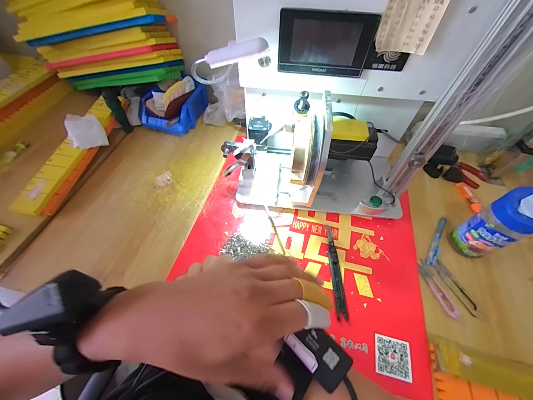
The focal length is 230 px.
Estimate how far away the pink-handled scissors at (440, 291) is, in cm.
40.6
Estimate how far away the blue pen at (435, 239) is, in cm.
45.0
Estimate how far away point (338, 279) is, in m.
0.413
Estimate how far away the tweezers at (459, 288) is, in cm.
40.4
